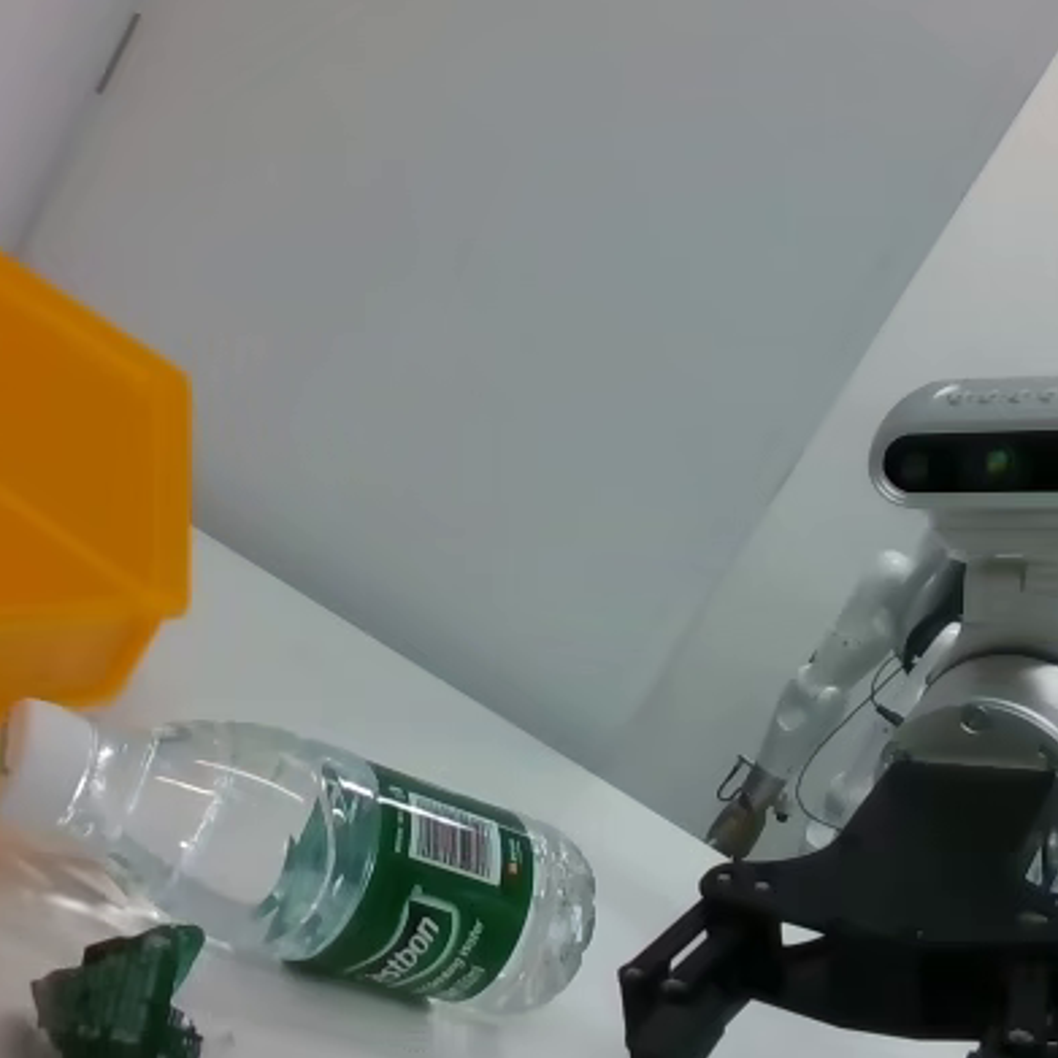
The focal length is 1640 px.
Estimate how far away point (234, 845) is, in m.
0.432
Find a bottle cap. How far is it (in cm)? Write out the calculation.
Position in the image: (41, 750)
Edges: (10, 823), (60, 706)
Size in pixels = sqrt((60 - 10)^2 + (823 - 706)^2) = 127 px
Actual size ≈ 3.1 cm
Distance from the camera = focal length * actual size / size in pixels = 1640 * 3.1 / 127 = 40.0 cm
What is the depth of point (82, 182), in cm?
85.5
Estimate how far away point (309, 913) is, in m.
0.440
